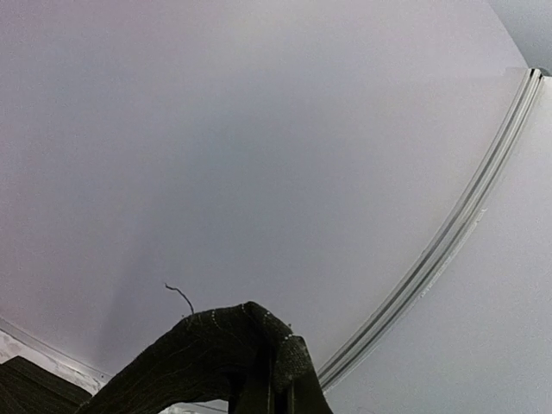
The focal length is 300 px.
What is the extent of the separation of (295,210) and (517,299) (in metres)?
0.353

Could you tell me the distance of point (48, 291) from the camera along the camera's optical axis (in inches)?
14.75

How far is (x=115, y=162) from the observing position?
338mm

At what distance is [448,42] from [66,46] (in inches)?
21.25

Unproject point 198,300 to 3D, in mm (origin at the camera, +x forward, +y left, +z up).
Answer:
(425, 106, -144)

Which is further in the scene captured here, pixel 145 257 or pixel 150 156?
pixel 145 257

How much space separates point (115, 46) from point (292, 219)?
0.326 metres

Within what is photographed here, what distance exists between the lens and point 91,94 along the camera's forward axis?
0.304 metres

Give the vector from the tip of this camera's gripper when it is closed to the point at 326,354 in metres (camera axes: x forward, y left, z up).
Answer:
(0.425, -0.110, -0.237)

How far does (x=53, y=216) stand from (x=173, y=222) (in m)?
0.181

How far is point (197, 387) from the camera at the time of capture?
0.363 feet

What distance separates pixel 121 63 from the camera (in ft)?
0.981

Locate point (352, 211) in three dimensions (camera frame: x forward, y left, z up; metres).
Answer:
(0.421, -0.121, -0.010)

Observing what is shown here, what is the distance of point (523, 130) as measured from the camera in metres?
0.406

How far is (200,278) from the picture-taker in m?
0.413

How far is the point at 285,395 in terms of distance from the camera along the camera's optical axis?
0.062 meters

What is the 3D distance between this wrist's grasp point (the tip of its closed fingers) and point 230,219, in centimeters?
30.4

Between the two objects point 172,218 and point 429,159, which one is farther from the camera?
point 429,159

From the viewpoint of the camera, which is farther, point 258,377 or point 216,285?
point 216,285

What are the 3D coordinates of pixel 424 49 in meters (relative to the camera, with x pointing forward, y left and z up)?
(0.356, -0.230, 0.229)

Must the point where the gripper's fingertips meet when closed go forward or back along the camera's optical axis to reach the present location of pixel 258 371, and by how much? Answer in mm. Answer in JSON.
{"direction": "back", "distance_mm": 22}

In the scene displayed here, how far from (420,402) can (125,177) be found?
0.537 metres

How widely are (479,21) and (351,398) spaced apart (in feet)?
2.356

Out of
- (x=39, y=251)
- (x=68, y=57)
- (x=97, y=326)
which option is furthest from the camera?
(x=97, y=326)

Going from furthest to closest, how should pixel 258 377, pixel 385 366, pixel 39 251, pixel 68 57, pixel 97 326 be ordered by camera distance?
pixel 385 366 > pixel 97 326 > pixel 39 251 > pixel 68 57 > pixel 258 377

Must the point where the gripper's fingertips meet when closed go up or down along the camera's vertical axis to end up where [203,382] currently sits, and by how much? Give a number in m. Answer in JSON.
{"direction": "down", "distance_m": 0.024}

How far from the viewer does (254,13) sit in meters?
0.307
